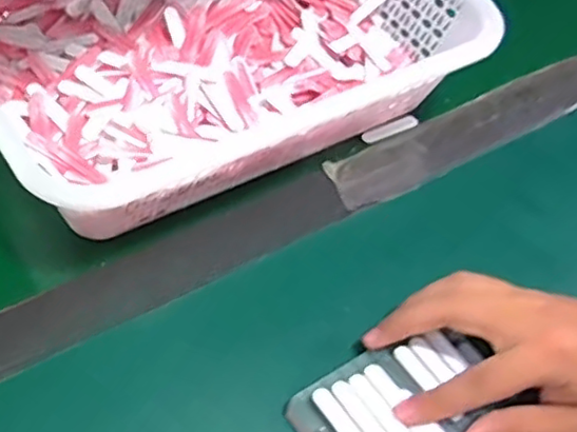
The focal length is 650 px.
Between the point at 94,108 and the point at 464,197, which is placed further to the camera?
the point at 464,197

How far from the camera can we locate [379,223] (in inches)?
18.71

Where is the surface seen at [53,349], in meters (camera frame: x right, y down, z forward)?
(-0.140, 0.079, 0.363)

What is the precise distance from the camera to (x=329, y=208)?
0.475 meters

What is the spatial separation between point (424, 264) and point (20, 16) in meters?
0.338

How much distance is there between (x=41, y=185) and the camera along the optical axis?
0.361 m

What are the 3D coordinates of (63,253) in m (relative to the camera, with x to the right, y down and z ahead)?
(-0.148, 0.024, 0.408)

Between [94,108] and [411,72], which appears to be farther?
[411,72]

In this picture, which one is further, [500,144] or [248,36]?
[500,144]

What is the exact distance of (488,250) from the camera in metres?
0.494

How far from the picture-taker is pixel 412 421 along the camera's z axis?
0.371 metres

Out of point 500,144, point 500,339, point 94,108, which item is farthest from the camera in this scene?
point 500,144

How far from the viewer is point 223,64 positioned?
459 millimetres

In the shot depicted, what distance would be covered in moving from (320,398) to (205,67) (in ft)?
0.764

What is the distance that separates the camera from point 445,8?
537 mm

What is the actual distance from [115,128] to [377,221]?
192mm

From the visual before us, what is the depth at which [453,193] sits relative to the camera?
501 mm

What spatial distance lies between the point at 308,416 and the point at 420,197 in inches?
7.65

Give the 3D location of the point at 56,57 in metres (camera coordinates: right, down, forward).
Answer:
(-0.163, -0.111, 0.448)

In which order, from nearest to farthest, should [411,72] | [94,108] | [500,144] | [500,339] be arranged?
[500,339] < [94,108] < [411,72] < [500,144]

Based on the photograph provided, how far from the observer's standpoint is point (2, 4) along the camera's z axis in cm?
46.9

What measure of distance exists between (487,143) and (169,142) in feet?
0.834

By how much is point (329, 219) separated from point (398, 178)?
65mm
